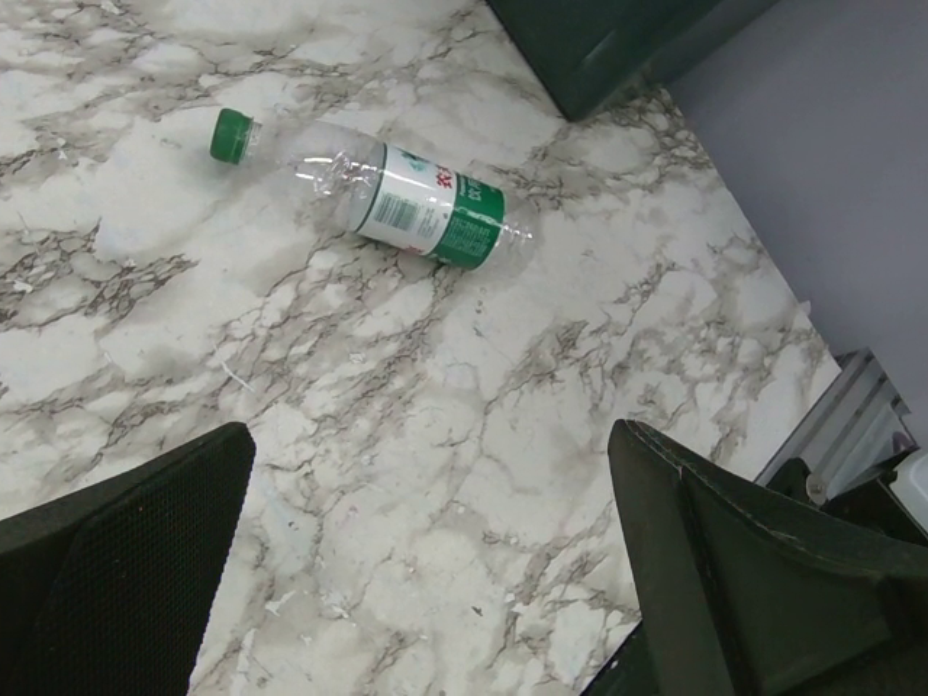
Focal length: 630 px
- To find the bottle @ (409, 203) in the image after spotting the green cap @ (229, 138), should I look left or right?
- Right
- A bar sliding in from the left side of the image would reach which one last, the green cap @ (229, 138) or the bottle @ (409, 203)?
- The bottle
